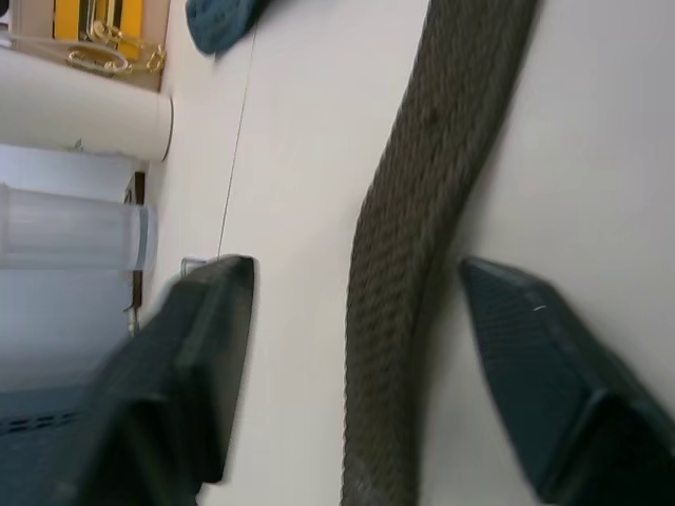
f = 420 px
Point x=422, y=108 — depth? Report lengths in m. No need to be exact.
about 0.09 meters
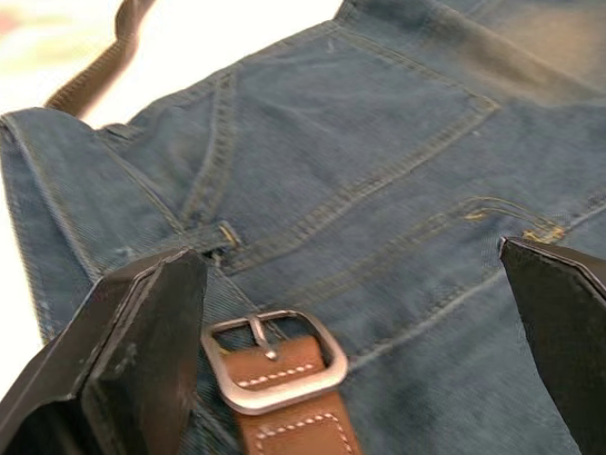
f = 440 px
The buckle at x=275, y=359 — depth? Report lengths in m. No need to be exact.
about 0.13 meters
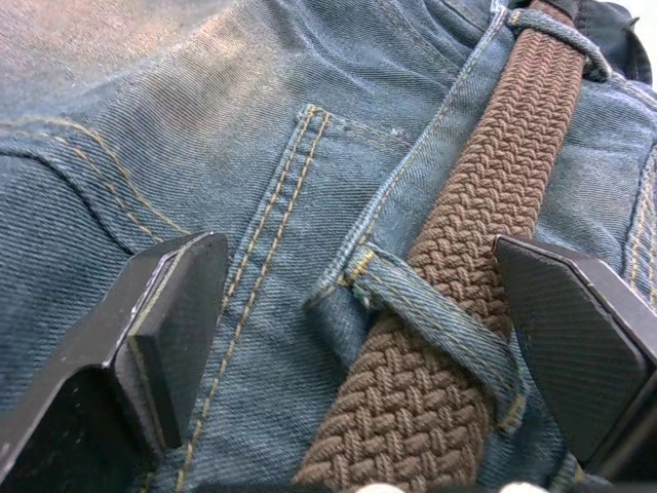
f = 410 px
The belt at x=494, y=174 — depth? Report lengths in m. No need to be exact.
about 0.11 meters
